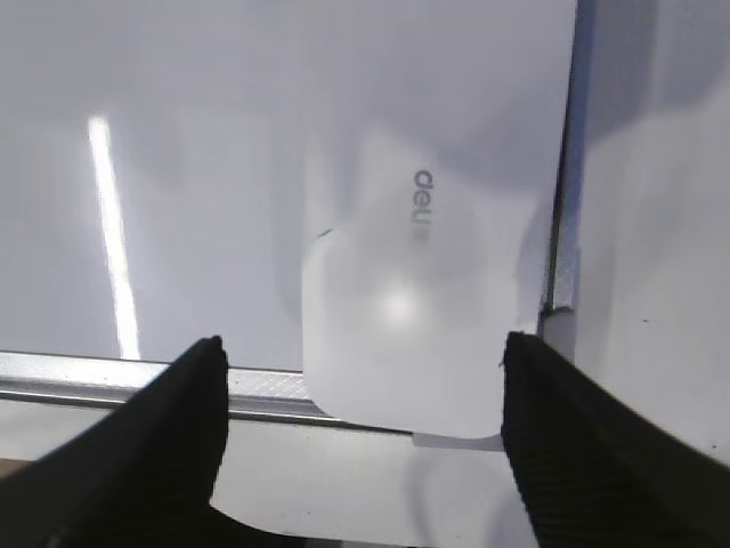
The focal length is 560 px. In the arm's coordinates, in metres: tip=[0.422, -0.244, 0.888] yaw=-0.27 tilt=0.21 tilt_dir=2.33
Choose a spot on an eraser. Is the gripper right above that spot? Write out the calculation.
Eraser: at (415, 296)
Where the gripper would land: (380, 313)
Error right in the image ≈ 0.010 m
Error up in the image ≈ 0.006 m
Image right, in the arm's axes = (cos(yaw), sin(yaw)) = (cos(-0.27), sin(-0.27)) = (0.964, -0.267)
Image up, in the arm's axes = (-sin(yaw), cos(yaw)) = (0.267, 0.964)
Move = error right · image right + error up · image up = 0.010 · (0.964, -0.267) + 0.006 · (0.267, 0.964) = (0.011, 0.003) m
Target = tip + move = (0.422, -0.244) + (0.011, 0.003) = (0.433, -0.241) m
Distance to move = √(0.011² + 0.003²) = 0.011 m
Lined up (within 0.02 m)? 0.011 < 0.02, so yes
